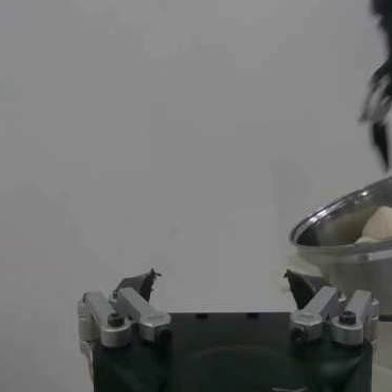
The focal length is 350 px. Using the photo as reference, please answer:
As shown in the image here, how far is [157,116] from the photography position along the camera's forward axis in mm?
646

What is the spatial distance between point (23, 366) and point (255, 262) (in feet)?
1.55

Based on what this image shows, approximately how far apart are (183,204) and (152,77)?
0.24 meters

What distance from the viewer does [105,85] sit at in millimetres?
635

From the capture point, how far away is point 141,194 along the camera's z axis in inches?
25.58

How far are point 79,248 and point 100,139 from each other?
204 mm

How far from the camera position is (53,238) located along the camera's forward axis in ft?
2.10

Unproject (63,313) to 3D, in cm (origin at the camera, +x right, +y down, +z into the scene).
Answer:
(-24.5, 21.7, 64.9)

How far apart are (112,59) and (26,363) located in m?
0.58

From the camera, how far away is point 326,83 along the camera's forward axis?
674 millimetres

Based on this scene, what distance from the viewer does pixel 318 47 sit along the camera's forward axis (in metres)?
0.67

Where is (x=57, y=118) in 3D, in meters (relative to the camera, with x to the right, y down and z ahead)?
(-0.247, -0.138, 0.630)

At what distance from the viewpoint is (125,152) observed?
64.3 cm

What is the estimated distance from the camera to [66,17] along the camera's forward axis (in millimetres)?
624

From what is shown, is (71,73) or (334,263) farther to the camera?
(71,73)

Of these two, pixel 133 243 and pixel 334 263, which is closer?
pixel 334 263

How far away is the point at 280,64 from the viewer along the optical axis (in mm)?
666

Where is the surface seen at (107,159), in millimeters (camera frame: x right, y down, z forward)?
(-160, -67, 641)

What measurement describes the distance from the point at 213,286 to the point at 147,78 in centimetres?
40.7

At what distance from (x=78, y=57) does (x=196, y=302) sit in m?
0.50

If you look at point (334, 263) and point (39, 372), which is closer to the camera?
point (334, 263)
